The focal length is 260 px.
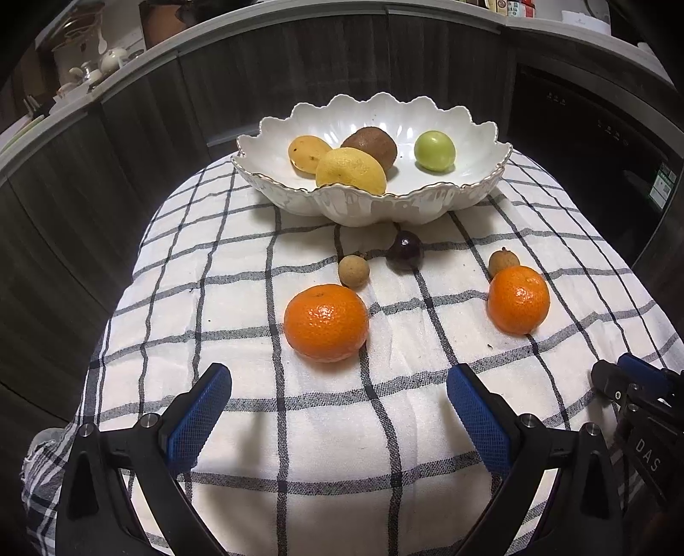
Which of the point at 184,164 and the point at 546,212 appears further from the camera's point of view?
the point at 184,164

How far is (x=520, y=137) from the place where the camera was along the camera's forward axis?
57.6 cm

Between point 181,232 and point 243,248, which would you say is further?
point 181,232

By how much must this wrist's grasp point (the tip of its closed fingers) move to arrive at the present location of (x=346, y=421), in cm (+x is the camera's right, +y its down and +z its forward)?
(0.4, 3.7, 0.1)

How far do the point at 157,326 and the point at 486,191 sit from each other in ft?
0.957

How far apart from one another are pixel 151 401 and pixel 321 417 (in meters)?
0.126

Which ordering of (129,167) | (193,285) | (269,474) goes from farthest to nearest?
1. (129,167)
2. (193,285)
3. (269,474)

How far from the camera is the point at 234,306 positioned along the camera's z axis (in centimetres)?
18.7

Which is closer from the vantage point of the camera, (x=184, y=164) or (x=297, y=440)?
(x=297, y=440)

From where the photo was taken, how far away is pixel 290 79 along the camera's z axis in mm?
554

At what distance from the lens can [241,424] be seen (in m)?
0.133

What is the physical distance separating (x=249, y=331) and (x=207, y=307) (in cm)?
4.7

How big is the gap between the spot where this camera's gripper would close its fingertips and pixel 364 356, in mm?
29

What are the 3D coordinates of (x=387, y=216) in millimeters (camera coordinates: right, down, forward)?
(34, -52, 178)

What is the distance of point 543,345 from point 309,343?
159 mm

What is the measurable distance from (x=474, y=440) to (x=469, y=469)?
0.054 meters

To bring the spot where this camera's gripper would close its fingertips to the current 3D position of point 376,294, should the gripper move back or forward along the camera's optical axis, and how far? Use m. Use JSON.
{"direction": "forward", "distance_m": 0.053}

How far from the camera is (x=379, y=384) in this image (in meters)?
0.143

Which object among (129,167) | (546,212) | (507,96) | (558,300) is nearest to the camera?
(558,300)

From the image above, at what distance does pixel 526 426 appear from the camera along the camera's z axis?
0.194 ft

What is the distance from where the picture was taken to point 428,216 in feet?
0.585

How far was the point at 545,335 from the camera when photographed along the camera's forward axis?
0.144 metres

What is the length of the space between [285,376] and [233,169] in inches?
12.94

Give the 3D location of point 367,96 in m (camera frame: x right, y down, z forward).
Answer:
(0.083, -0.565, 0.612)

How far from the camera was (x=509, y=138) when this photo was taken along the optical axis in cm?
63.2

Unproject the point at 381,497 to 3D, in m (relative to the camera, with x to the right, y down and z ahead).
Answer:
(0.022, 0.105, 0.102)

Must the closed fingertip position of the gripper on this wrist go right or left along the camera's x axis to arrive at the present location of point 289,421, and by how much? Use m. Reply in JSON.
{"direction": "left", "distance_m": 0.028}
